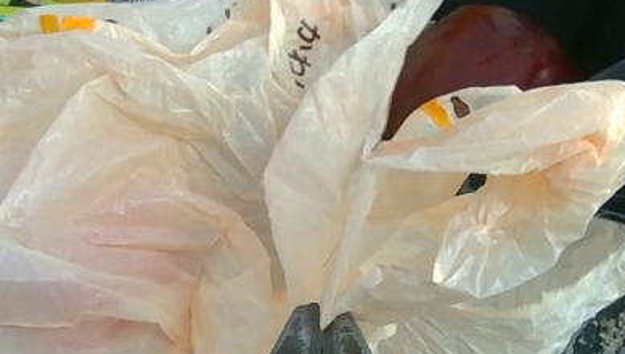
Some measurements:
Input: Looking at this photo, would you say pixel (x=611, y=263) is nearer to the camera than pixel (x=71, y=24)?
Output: yes
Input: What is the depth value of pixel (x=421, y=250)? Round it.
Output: I'd say 6 inches.
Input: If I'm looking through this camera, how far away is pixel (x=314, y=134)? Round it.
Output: Estimated at 8 inches.
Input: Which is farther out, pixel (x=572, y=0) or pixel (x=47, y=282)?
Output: Pixel (x=572, y=0), I'd say.
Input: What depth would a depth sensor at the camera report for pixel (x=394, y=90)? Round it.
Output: Depth: 10 inches.
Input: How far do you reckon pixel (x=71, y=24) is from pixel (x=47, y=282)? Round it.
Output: Somewhere around 4 inches.
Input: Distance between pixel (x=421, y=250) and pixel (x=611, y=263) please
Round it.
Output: About 3 inches apart.
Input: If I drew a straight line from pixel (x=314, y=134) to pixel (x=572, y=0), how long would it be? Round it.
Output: It comes to 5 inches.
